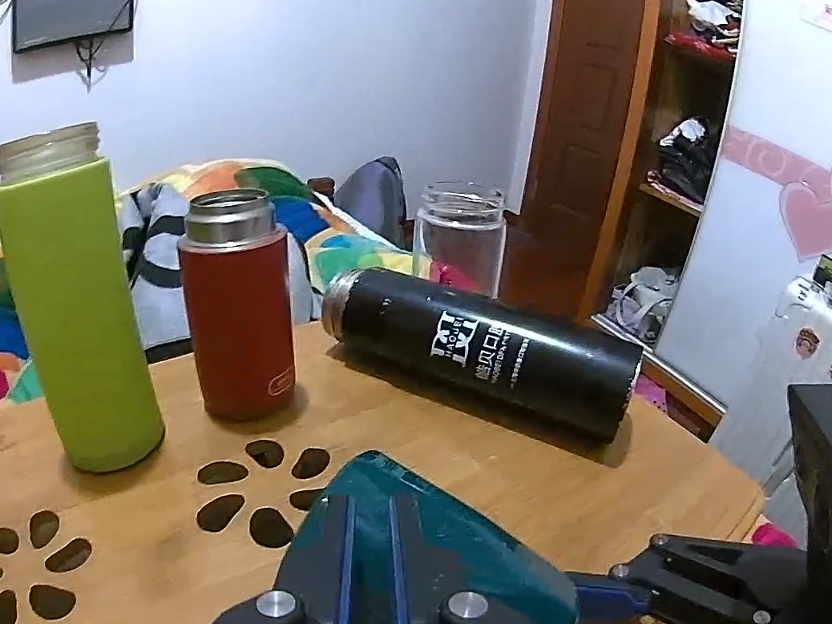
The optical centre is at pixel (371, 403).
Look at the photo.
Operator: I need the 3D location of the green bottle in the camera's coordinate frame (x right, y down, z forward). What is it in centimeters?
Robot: (-14.0, -3.2, 20.1)
